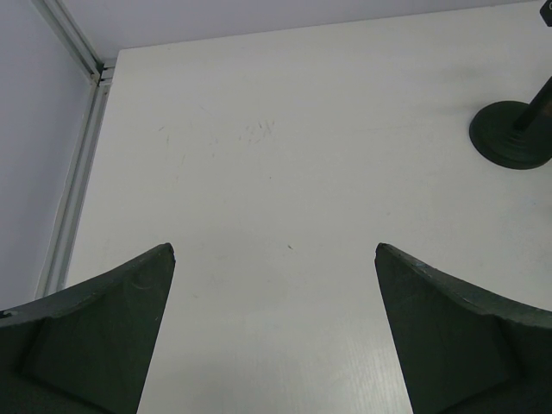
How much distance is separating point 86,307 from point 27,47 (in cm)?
60.3

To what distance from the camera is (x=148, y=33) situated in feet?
2.011

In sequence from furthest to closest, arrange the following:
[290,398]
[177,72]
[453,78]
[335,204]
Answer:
[177,72] > [453,78] > [335,204] > [290,398]

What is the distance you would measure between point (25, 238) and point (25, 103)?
0.198m

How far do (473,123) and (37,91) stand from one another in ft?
2.156

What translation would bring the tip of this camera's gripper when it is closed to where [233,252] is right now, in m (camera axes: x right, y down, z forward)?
(-0.055, 0.033, 0.281)

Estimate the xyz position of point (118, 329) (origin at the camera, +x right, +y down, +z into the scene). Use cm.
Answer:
(-4.7, 3.4, 9.8)

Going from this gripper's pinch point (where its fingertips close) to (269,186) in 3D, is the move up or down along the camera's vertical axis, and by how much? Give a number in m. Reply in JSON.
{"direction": "up", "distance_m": 0.053}

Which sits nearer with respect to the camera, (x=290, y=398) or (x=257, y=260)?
(x=290, y=398)

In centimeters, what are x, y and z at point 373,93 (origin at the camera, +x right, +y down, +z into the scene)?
(15.1, -18.7, 53.0)

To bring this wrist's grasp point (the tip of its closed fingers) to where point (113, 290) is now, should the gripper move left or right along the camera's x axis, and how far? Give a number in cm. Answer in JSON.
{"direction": "left", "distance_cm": 4.5}

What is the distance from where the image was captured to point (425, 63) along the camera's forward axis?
1.803 ft

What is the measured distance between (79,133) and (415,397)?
0.663m

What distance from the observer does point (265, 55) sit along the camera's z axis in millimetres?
593

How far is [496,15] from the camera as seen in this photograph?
586 millimetres

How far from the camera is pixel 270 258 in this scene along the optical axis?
0.422 meters

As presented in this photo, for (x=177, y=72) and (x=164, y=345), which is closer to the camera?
(x=164, y=345)

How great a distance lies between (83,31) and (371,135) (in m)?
0.543

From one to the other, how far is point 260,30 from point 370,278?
19.31 inches

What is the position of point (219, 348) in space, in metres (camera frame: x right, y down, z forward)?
(-0.065, 0.152, 0.379)

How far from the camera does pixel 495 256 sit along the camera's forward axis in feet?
1.302

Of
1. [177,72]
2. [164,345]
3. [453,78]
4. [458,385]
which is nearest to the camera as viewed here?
[458,385]

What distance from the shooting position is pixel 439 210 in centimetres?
43.1

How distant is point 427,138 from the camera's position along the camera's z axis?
48.3 centimetres

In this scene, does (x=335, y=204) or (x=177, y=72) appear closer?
(x=335, y=204)

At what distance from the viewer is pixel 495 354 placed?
6.8 centimetres

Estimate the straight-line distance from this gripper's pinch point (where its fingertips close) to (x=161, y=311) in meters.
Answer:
0.052
